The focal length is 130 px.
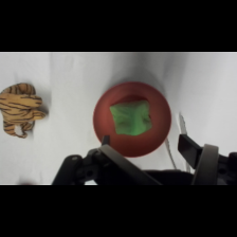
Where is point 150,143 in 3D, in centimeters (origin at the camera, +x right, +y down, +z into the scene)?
(8.1, 5.9, 32.5)

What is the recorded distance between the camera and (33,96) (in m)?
0.280

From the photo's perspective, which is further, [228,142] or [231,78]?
[228,142]

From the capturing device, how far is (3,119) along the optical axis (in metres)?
0.294

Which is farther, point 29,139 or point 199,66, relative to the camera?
point 29,139

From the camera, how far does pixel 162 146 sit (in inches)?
14.33

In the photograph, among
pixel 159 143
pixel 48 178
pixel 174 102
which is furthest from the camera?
pixel 48 178

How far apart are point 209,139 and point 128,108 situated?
25.2 cm

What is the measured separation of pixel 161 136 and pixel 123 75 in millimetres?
178

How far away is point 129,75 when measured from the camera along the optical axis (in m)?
0.320

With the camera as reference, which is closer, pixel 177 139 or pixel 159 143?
pixel 159 143

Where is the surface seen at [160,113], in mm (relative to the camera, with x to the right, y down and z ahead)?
(102, -16, 316)

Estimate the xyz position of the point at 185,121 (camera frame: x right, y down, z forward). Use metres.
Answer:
(0.181, 0.003, 0.346)

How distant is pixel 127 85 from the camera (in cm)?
28.3

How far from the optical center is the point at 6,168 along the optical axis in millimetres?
389

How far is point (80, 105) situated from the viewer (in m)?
0.340

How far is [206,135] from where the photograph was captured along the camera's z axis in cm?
35.6

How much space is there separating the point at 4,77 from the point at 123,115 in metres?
0.317

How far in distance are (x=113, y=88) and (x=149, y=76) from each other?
10.7 centimetres

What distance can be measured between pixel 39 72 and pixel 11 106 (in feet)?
0.353

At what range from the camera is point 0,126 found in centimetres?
35.7

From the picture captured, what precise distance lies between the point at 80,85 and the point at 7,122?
0.187m

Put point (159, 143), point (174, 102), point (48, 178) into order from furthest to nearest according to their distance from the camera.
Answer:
point (48, 178)
point (174, 102)
point (159, 143)
